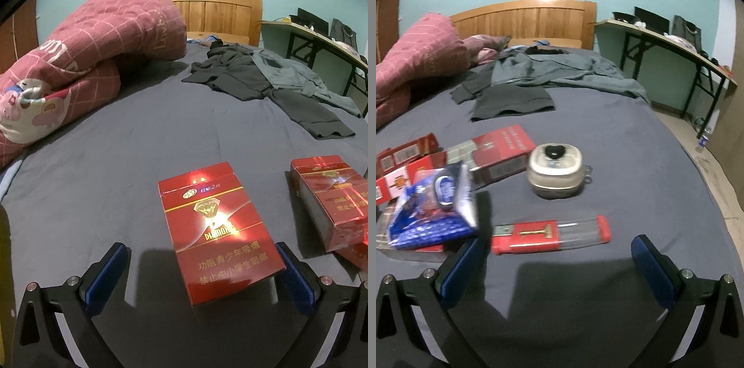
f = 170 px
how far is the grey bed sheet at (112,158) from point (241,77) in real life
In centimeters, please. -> 26 cm
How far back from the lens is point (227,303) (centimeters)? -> 9 cm
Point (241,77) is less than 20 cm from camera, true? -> nope
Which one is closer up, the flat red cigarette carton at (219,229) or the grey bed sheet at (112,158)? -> the flat red cigarette carton
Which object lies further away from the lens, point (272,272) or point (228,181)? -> point (228,181)
